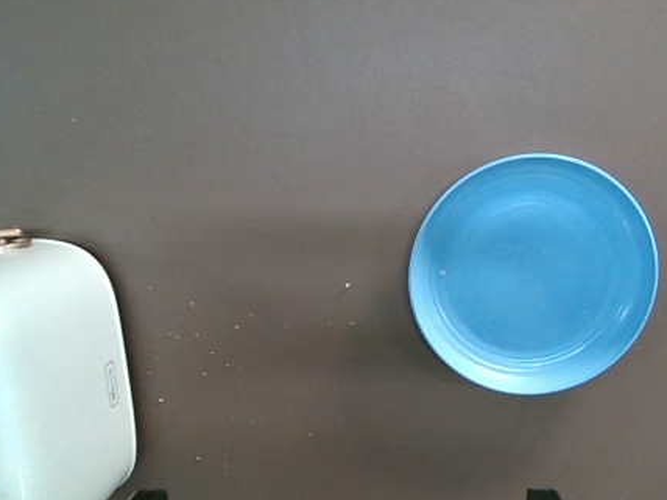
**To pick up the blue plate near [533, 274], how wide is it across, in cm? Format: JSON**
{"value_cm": 19.7}

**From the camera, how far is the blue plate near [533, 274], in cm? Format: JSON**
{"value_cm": 50.2}

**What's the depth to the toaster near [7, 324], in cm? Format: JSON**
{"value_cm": 37.4}

